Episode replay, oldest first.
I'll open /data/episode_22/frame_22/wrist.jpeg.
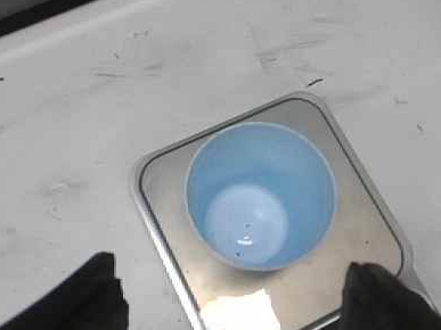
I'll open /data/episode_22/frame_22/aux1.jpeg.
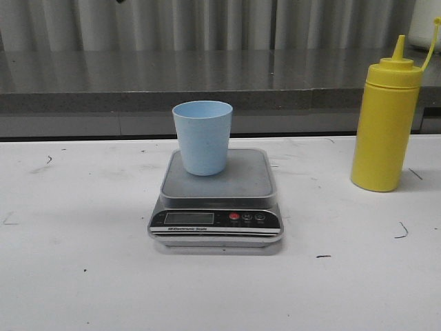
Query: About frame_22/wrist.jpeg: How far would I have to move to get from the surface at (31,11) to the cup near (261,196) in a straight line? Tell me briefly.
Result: Approximately 23.2 centimeters.
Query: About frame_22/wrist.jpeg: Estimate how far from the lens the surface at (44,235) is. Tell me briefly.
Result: Approximately 37.8 centimeters.
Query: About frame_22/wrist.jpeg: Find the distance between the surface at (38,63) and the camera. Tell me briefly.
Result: It's 41.7 centimeters away.
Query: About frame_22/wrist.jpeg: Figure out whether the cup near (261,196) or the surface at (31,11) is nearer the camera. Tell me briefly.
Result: The cup near (261,196) is closer to the camera.
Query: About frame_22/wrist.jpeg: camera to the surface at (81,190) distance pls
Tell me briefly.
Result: 38.9 centimeters, roughly.
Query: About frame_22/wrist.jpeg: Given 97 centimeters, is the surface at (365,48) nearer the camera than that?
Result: Yep
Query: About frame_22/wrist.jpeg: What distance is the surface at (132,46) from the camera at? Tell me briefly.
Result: Depth: 42.5 centimeters.
